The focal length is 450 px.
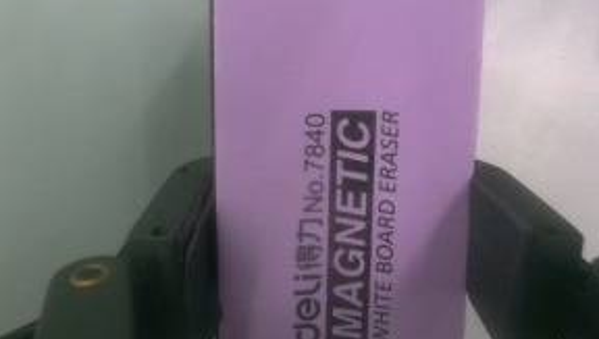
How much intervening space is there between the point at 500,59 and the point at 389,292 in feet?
0.67

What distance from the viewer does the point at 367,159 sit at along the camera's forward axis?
84mm

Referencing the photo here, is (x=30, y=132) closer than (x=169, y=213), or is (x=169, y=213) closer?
(x=169, y=213)

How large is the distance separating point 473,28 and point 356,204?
0.04 metres

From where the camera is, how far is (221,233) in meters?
0.08

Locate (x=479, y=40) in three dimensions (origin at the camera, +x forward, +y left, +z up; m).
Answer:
(0.086, -0.034, 0.024)

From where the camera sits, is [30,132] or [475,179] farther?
[30,132]

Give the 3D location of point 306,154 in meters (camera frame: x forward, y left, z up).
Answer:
(0.083, -0.001, 0.003)

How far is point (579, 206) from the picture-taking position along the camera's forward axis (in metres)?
0.21

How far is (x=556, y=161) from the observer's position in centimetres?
21.7

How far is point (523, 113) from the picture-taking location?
231 millimetres

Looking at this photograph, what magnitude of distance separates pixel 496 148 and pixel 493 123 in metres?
0.01

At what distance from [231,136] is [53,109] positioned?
0.24 meters

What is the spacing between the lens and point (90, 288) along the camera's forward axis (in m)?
0.06

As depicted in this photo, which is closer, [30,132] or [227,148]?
[227,148]

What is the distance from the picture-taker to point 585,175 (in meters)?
0.21

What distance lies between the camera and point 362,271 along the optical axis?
86 millimetres

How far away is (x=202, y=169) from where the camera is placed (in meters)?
0.09

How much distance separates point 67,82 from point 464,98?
0.27 metres

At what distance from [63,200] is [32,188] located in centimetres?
2.3

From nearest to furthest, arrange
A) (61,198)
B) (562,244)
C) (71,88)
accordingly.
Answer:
(562,244) < (61,198) < (71,88)

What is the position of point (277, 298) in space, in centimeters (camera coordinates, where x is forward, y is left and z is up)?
(8.5, 0.4, -2.4)

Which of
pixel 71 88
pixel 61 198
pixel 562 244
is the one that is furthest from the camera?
pixel 71 88
